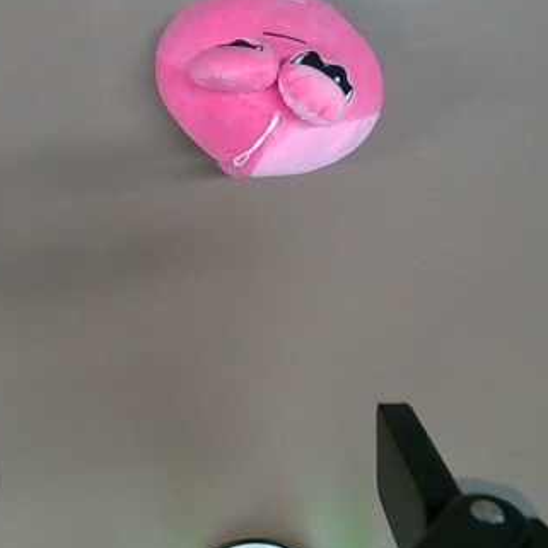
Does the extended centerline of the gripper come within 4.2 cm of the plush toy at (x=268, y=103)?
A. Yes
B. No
B

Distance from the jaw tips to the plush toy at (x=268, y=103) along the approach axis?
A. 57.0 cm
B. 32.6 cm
B

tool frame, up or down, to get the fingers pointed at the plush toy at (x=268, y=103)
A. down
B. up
B

